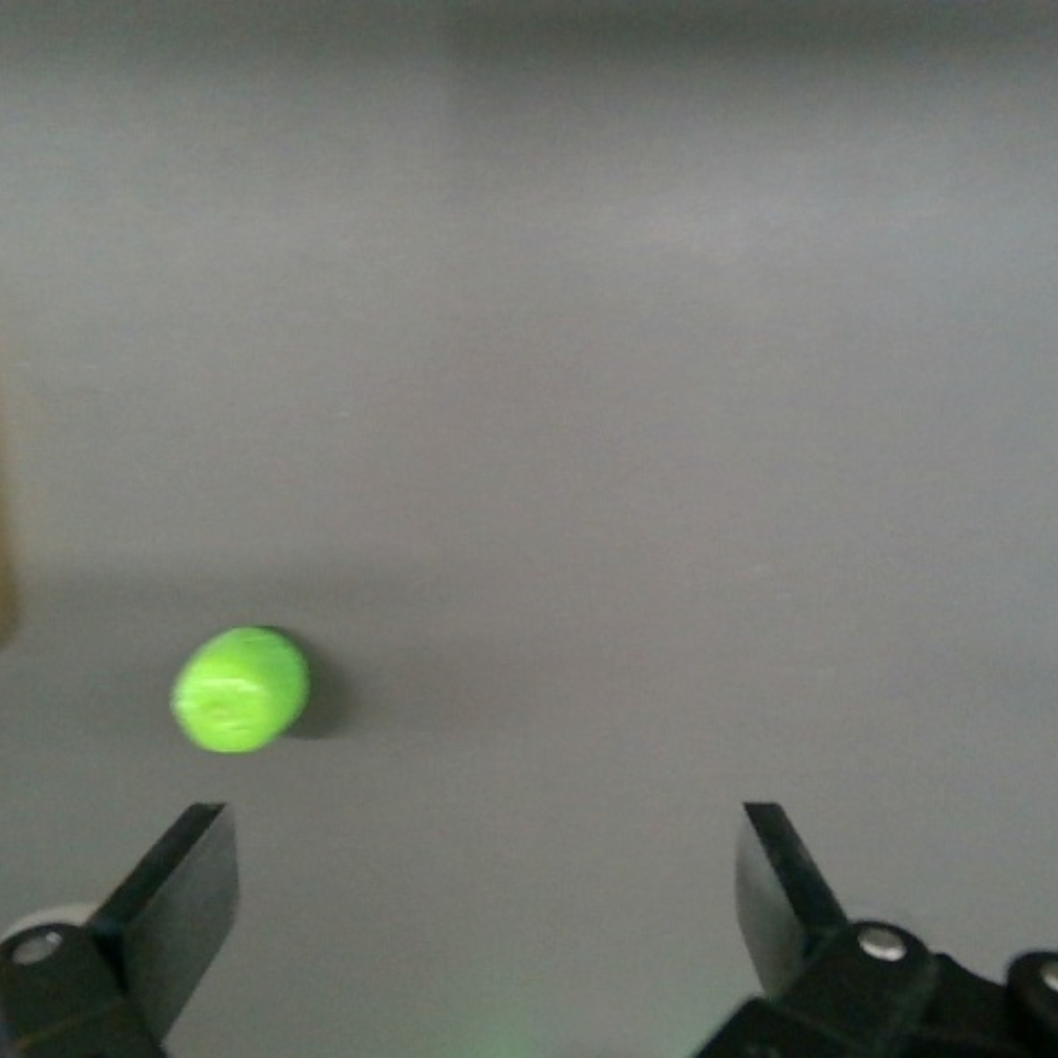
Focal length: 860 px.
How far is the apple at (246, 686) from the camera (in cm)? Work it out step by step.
Physical size ≈ 8.7 cm
Endpoints: (192, 741), (292, 641)
Size in pixels = √((292 − 192)² + (741 − 641)²) = 141 px
Depth = focal length × physical size / size in pixels = 860 × 8.7 / 141 = 53.1 cm
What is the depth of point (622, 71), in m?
0.50
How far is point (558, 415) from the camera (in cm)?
54.7
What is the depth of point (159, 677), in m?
0.59
